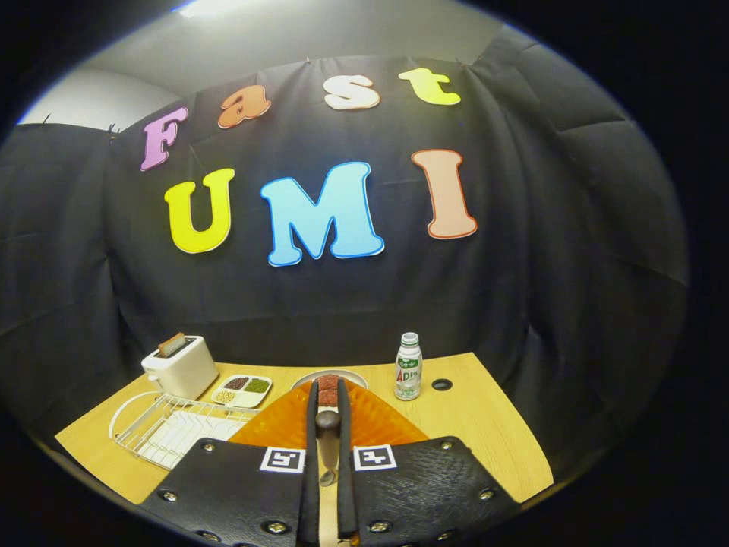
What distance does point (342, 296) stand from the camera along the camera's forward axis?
0.696 metres

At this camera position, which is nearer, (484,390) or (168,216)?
(484,390)

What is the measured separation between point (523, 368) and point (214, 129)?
149.1 cm

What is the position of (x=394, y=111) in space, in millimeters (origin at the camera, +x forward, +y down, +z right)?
(623, -586, 119)

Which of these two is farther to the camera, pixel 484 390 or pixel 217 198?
pixel 217 198

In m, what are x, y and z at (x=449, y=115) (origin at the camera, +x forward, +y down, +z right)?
(0.617, -0.589, 0.301)

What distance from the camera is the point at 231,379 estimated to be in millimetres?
603

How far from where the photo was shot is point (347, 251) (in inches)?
26.65

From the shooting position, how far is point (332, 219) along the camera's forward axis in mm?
670

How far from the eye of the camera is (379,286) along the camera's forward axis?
26.92 inches

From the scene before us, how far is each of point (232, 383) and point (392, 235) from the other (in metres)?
0.666

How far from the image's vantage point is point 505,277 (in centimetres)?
69.5

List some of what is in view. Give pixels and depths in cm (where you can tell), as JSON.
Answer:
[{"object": "white wire dish rack", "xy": [169, 429]}, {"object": "white toaster", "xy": [181, 367], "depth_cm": 46.9}, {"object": "pale plate", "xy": [355, 376]}, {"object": "small bottle", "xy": [408, 367], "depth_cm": 47.9}, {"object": "spoon", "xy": [327, 448]}, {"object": "wooden table", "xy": [481, 433], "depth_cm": 34.6}]

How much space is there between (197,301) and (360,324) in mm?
565

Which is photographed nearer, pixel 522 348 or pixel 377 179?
pixel 377 179

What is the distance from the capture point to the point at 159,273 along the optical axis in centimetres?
68.6

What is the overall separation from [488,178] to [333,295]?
2.064ft

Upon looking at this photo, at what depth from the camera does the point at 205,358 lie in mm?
590
